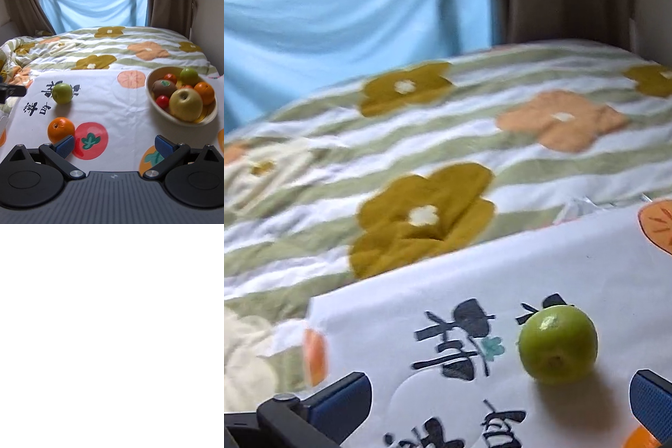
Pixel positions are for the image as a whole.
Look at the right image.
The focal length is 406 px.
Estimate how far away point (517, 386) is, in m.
0.270
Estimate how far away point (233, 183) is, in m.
0.762
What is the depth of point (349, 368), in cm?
28.3
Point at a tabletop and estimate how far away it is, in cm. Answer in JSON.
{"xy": [670, 298], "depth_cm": 30.5}
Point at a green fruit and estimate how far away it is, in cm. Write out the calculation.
Pixel: (558, 343)
Endpoints: (517, 345), (596, 332)
Apparent size = sqrt((596 - 517)^2 + (345 - 332)^2) = 80 px
True size: about 5.2 cm
Depth = focal length * true size / apparent size = 406 * 5.2 / 80 = 26.4 cm
